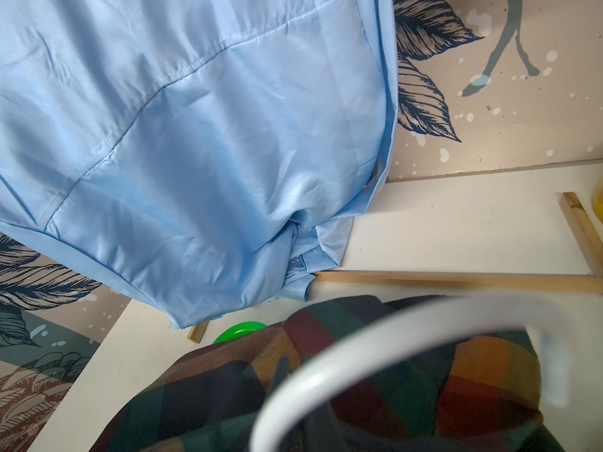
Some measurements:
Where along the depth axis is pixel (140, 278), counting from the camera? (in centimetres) 27.7
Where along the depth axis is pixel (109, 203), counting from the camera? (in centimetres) 24.2
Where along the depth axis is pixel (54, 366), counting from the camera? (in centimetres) 55.0
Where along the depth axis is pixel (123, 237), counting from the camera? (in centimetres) 25.6
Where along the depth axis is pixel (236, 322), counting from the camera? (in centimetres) 47.6
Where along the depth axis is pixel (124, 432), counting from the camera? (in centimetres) 20.7
